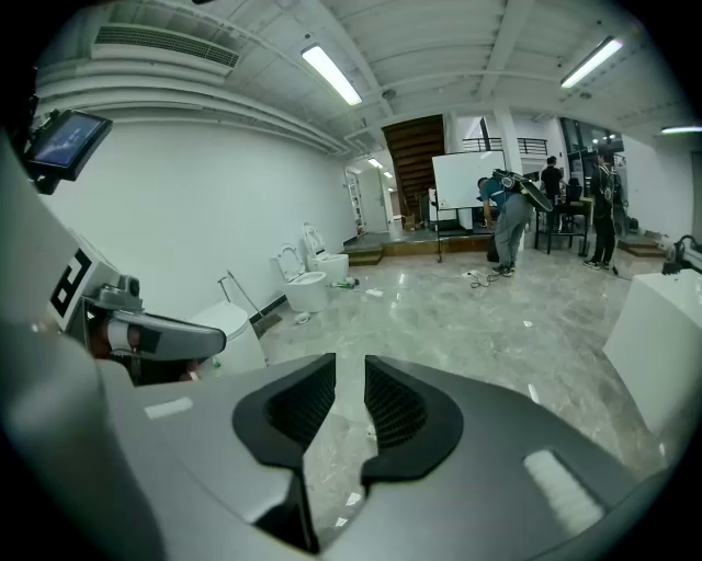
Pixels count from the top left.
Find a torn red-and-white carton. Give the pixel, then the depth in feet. Not in this picture
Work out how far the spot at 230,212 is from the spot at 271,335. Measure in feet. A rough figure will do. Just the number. 5
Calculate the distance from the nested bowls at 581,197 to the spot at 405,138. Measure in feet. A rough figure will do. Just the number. Not visible
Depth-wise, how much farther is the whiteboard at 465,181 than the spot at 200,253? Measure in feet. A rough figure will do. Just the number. 2
